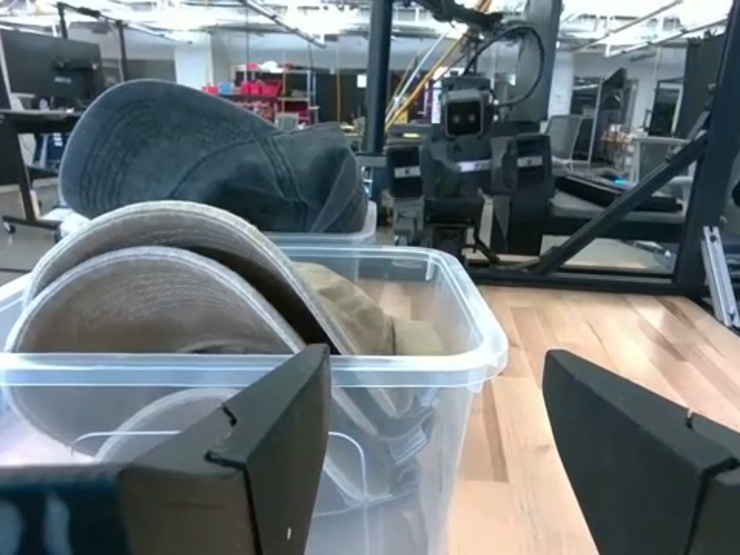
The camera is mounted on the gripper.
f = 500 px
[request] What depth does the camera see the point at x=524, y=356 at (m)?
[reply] 0.532
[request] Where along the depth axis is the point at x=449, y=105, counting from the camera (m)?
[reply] 0.568
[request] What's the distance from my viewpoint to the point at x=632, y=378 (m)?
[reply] 0.487
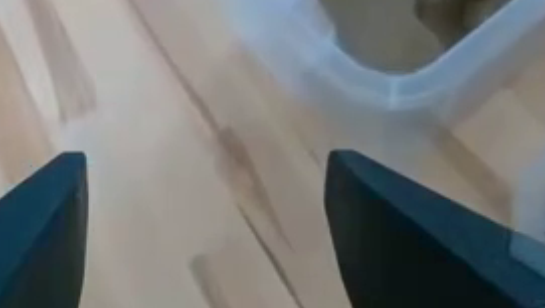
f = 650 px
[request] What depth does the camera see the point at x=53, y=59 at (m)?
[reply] 0.476
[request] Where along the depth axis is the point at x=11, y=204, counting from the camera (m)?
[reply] 0.080
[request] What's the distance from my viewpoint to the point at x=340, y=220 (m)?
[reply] 0.105
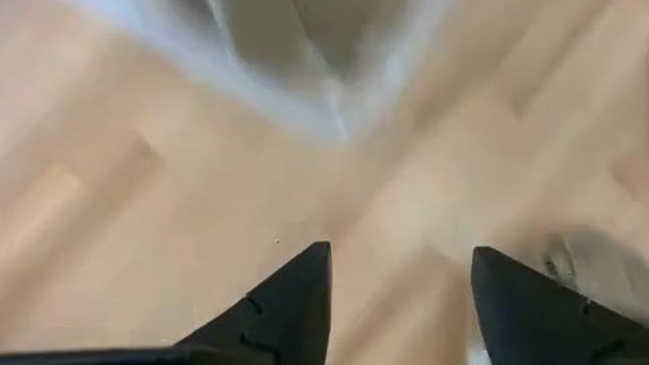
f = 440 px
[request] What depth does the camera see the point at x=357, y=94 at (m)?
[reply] 0.374
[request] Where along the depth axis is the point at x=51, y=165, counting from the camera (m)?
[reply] 0.356
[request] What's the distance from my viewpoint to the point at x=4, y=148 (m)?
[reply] 0.356
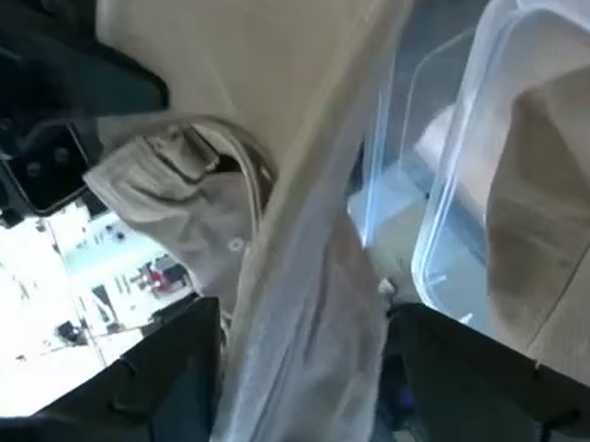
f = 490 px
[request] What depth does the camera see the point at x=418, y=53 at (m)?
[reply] 0.353
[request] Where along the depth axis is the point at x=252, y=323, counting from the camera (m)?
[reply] 0.095
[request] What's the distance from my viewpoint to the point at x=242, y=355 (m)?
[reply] 0.096
